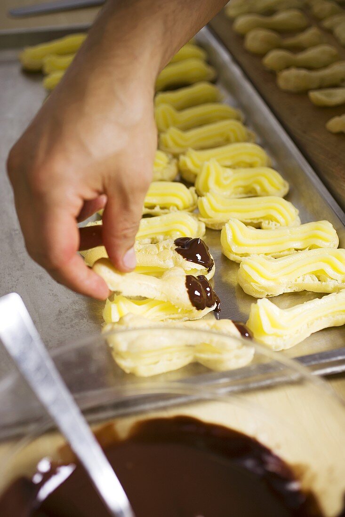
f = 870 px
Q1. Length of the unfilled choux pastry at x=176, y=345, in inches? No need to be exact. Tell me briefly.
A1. Looks like 4 inches.

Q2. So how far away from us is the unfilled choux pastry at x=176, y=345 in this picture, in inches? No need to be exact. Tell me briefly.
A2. 25 inches, roughly.

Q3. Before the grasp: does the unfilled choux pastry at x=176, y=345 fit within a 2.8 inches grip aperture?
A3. yes

